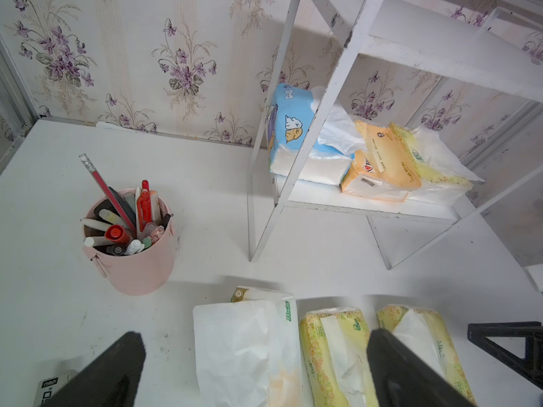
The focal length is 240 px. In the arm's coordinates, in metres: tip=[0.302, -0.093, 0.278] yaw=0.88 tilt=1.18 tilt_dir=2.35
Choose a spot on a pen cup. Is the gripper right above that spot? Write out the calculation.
Pen cup: at (137, 273)
Going straight down, the gripper lands at: (210, 386)
Error right in the picture: about -0.103 m
Error up in the picture: about 0.104 m
Picture right, in the arm's axes = (cos(yaw), sin(yaw)) = (cos(0.88), sin(0.88)) = (0.637, 0.771)
Picture up, in the arm's axes = (-sin(yaw), cos(yaw)) = (-0.771, 0.637)
Move = error right * picture right + error up * picture up = -0.103 * (0.637, 0.771) + 0.104 * (-0.771, 0.637) = (-0.146, -0.013) m
Target = tip + move = (0.302, -0.093) + (-0.146, -0.013) = (0.156, -0.106) m
Distance to move = sqrt((-0.146)^2 + (-0.013)^2) = 0.147 m
Lined up (within 0.02 m)? 0.147 >= 0.02, so no
